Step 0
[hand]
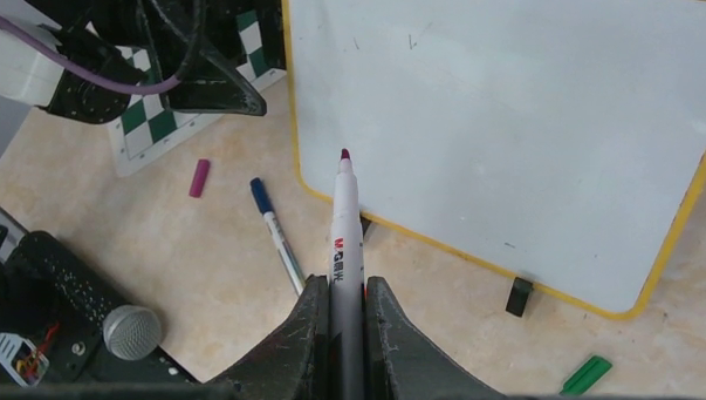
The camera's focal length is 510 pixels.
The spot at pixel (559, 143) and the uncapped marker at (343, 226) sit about 21cm from each other.
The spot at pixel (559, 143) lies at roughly 31cm from the camera.
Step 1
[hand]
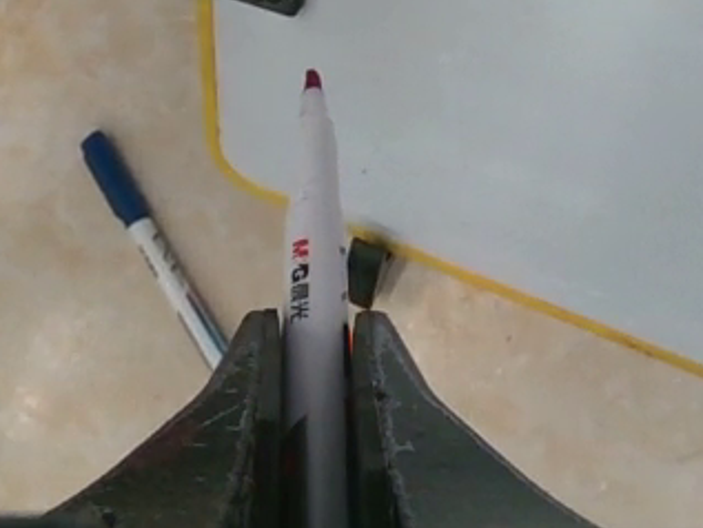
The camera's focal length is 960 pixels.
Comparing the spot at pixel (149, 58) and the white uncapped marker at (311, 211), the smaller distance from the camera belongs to the white uncapped marker at (311, 211).
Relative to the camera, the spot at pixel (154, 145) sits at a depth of 40cm.
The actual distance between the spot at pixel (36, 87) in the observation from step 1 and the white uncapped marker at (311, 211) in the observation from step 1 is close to 29cm.
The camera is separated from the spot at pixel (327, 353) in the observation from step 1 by 12cm.
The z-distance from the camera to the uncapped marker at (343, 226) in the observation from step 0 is 15cm.
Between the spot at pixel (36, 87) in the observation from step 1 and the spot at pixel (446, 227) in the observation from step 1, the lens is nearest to the spot at pixel (446, 227) in the observation from step 1.
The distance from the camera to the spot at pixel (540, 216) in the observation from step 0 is 34cm.
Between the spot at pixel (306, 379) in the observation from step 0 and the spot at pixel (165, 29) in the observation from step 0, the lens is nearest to the spot at pixel (306, 379) in the observation from step 0.
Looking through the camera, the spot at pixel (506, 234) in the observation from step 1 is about 32cm away.
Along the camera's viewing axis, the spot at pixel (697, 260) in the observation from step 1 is 29cm out.
